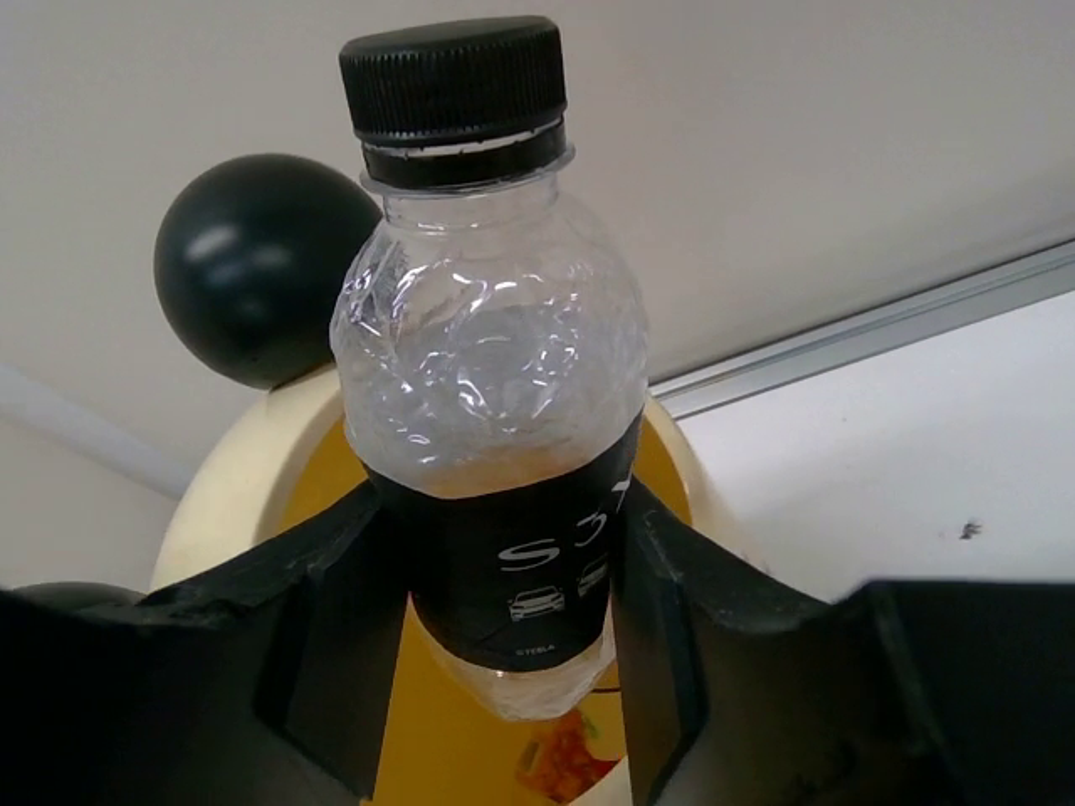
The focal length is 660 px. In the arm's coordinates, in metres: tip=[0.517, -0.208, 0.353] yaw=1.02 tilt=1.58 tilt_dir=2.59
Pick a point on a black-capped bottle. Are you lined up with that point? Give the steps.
Black-capped bottle: at (487, 336)
Spot straight below the gripper: (510, 482)
Offset right in the picture ~ 0.024 m, after correcting for the viewing angle (in raw pixels, the point is left of the landing spot)
Offset up in the picture ~ -0.013 m, after correcting for the viewing angle (in raw pixels, the point is above the landing spot)
Picture right, in the arm's axes = (cos(yaw), sin(yaw)) = (cos(1.02), sin(1.02)) = (0.523, 0.852)
Picture up, in the arm's axes = (-sin(yaw), cos(yaw)) = (-0.852, 0.523)
Move = offset right * picture right + offset up * picture up = 0.024 * (0.523, 0.852) + (-0.013) * (-0.852, 0.523) = (0.024, 0.014) m
Goal = tip + move = (0.517, -0.208) + (0.024, 0.014) = (0.541, -0.194) m
Distance to move = sqrt(0.024**2 + 0.014**2) = 0.028 m
Lined up (within 0.02 m)? 0.028 >= 0.02, so no
